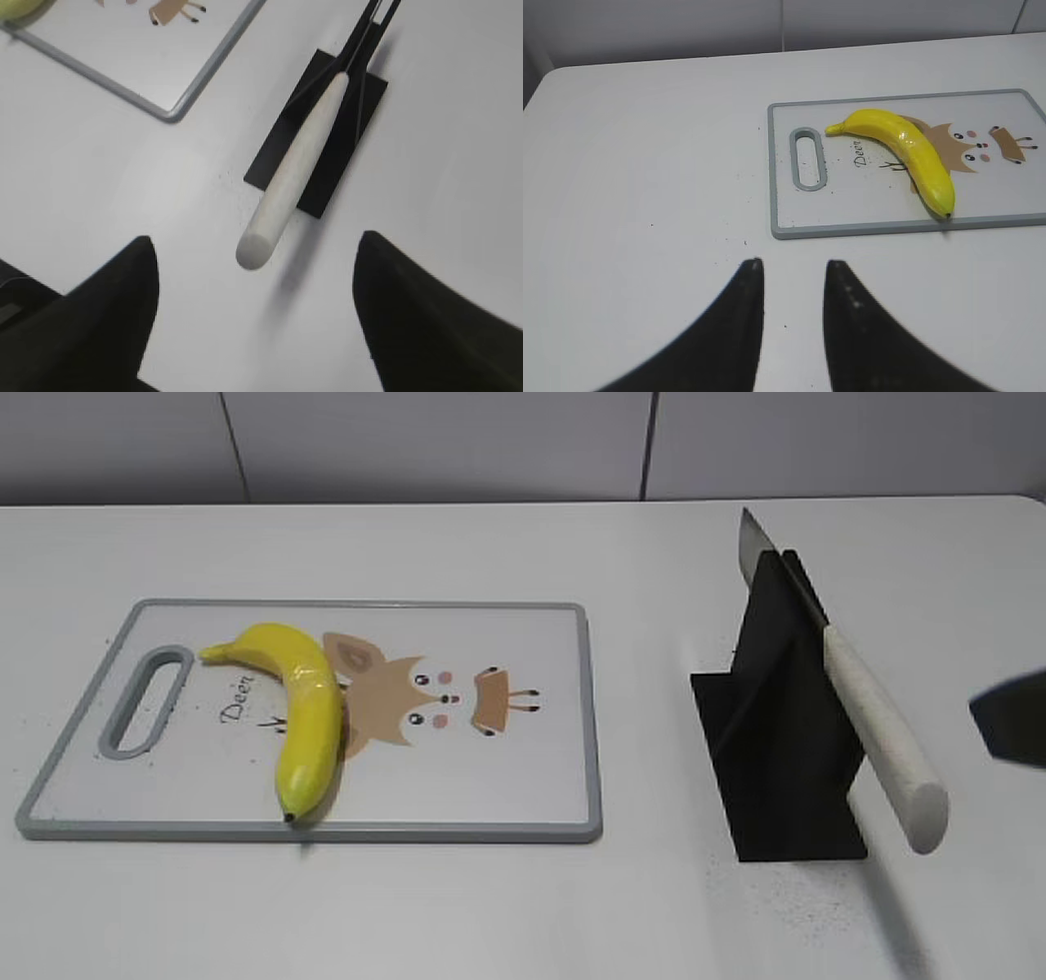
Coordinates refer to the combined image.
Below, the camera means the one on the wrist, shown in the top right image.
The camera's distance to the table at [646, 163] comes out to 48.8cm.
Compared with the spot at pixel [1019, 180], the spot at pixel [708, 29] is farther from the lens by 21.4cm.
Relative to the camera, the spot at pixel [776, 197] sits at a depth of 43.9cm.
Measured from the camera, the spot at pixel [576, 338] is 34.7cm away.
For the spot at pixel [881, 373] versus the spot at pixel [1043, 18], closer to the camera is the spot at pixel [881, 373].
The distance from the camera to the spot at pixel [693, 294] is 37.0cm.
